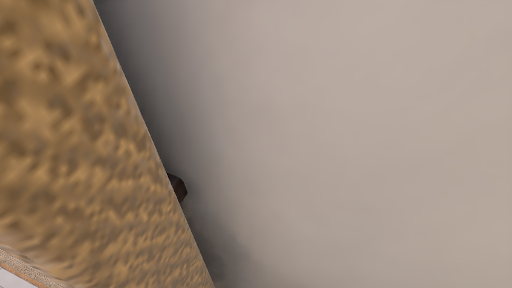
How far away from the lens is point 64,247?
0.190 m

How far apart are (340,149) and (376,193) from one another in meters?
0.067

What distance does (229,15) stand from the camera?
0.229 metres

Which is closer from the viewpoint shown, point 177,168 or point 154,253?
point 154,253

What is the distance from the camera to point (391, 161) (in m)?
0.272

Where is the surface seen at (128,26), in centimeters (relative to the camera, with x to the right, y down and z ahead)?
(-11.5, -10.6, 27.8)

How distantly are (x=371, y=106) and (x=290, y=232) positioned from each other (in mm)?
269

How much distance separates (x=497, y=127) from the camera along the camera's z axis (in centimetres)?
21.1

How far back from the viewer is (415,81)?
0.210 meters

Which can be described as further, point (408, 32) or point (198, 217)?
point (198, 217)

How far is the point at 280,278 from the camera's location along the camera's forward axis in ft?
2.034

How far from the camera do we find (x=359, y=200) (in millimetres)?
331

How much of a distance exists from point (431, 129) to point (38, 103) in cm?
25.2

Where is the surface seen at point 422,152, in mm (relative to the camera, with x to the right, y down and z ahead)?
(136, 7, 252)

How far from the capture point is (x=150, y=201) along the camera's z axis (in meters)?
0.266

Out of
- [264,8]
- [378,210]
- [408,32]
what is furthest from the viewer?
[378,210]

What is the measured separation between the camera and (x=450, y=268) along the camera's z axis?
1.172ft

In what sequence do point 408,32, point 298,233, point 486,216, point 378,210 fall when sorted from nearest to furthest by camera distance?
point 408,32 < point 486,216 < point 378,210 < point 298,233

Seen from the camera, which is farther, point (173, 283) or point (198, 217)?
point (198, 217)

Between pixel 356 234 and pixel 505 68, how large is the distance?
257 mm

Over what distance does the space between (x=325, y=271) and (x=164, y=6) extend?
1.482 ft

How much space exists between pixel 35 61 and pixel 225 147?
0.230 meters

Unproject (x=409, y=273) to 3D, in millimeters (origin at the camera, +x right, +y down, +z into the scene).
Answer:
(201, 169, 403)
